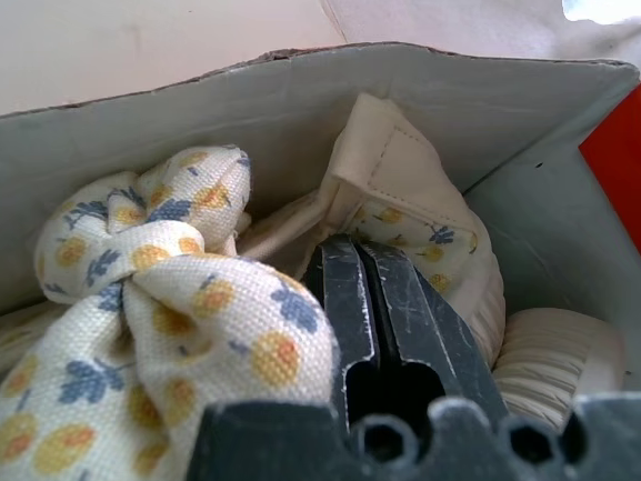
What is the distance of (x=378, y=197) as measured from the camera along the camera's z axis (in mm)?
87

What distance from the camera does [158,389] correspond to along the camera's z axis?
5.6 cm

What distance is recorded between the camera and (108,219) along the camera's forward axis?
0.070 meters

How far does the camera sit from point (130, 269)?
61 mm

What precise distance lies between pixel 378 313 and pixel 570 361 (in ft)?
0.192

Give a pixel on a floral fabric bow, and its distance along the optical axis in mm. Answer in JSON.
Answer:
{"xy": [157, 304], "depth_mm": 59}

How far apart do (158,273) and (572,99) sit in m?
0.092

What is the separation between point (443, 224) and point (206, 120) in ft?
0.174

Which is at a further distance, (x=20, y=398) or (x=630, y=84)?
(x=630, y=84)

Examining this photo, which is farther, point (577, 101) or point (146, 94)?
point (577, 101)

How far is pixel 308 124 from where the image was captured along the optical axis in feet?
0.291

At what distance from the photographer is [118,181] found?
7.6cm

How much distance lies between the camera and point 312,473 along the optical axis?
4.9 centimetres

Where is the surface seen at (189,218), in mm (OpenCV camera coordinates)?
(-21, -3, 69)

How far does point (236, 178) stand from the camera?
0.076m

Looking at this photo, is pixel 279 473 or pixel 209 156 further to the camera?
pixel 209 156

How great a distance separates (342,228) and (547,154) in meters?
0.058

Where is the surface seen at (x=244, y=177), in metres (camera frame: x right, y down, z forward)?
(-0.013, -0.011, 0.078)
